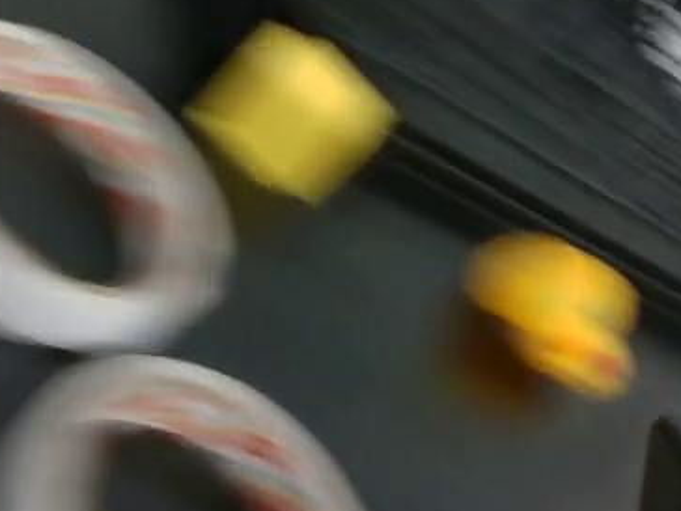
what is distance of the surface at (611, 19) to the camera
[A] 0.798 m [B] 0.550 m
-> A
Judging from the image, how far is the surface at (661, 161) from the surface at (588, 373)?
[A] 0.289 m [B] 0.150 m [C] 0.557 m [D] 0.078 m
-> A
For this image, determine the depth of the surface at (588, 373).
[A] 0.310 m [B] 0.444 m
-> B
How far off is the surface at (661, 161) from whoever took this picture?
[A] 0.145 m [B] 0.696 m [C] 0.318 m [D] 0.066 m
-> B
What is the Euclidean distance between the surface at (642, 200) and the surface at (32, 422)?
[A] 0.851 m [B] 0.428 m
-> B
whats closer to the camera the surface at (422, 392) or the surface at (32, 422)
[A] the surface at (32, 422) [B] the surface at (422, 392)
-> A
